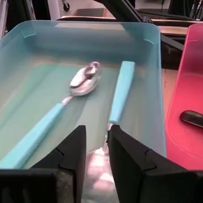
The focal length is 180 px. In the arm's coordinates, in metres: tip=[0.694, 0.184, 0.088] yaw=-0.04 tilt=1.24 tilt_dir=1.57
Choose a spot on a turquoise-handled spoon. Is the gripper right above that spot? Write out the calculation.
Turquoise-handled spoon: at (120, 92)
Spot straight below the gripper: (97, 188)
Error right in the picture: about 0.034 m
Error up in the picture: about 0.095 m
Picture right, in the arm's axes = (cos(yaw), sin(yaw)) = (cos(-0.04), sin(-0.04)) = (0.999, -0.040)
Picture up, in the arm's axes = (-sin(yaw), cos(yaw)) = (0.040, 0.999)
Move = error right * picture right + error up * picture up = 0.034 * (0.999, -0.040) + 0.095 * (0.040, 0.999) = (0.038, 0.094) m
Goal = tip + move = (0.694, 0.184) + (0.038, 0.094) = (0.732, 0.278) m
Distance to move = sqrt(0.038^2 + 0.094^2) = 0.101 m
Lined up (within 0.02 m)? 0.101 >= 0.02, so no
